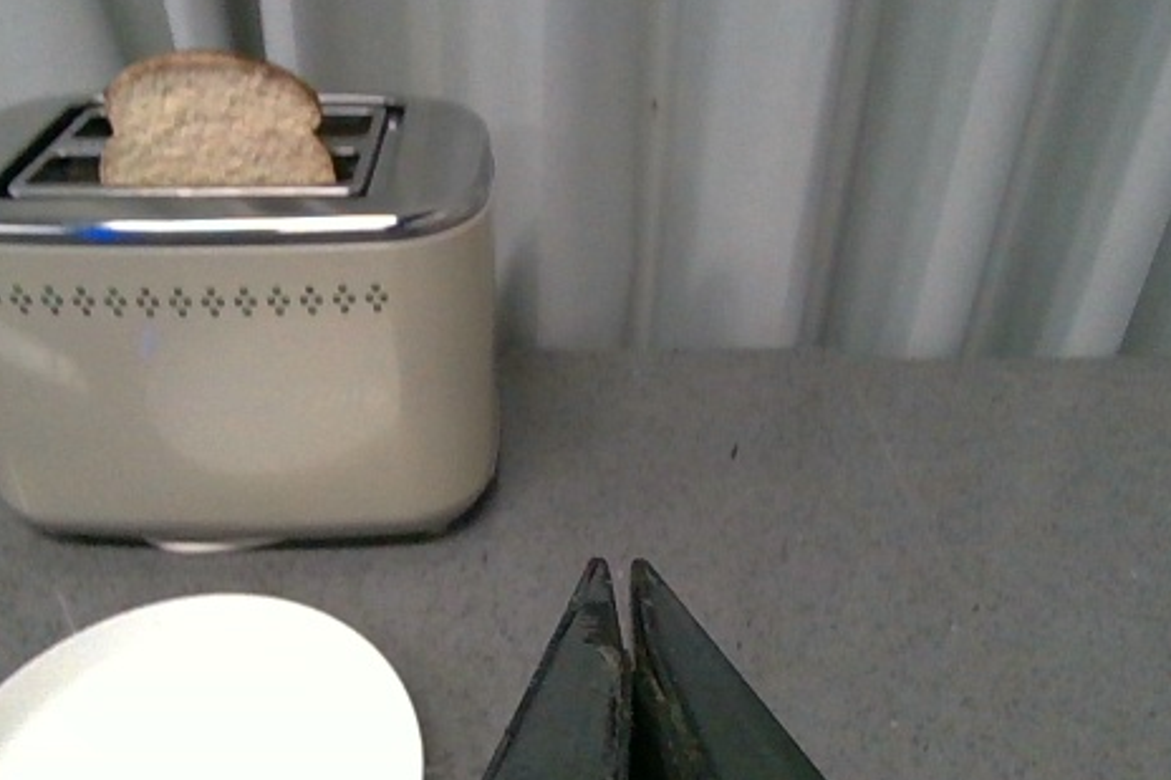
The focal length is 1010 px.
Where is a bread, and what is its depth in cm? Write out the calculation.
Pixel: (200, 119)
Edges: (109, 118), (319, 118)
Size in the image = 319 − 109 = 210 px
Real size ≈ 9.0 cm
Depth = focal length × real size ÷ size in the image = 1010 × 9.0 ÷ 210 = 43.3 cm
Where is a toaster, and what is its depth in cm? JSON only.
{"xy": [200, 367], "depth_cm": 42.9}
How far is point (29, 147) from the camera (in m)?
0.457
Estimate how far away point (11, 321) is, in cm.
41.6
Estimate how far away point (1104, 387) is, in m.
0.623
